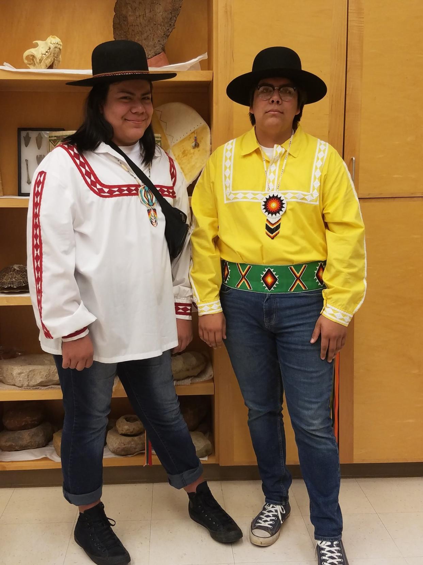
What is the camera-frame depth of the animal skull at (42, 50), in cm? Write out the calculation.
Opposite edges: (23, 53), (61, 53)
Actual size parallel to the image plane ~ 14.6 cm
Size in pixels = 61 - 23 = 38 px
Focal length ~ 500 px
Distance = focal length * actual size / size in pixels = 500 * 14.6 / 38 = 192.1 cm
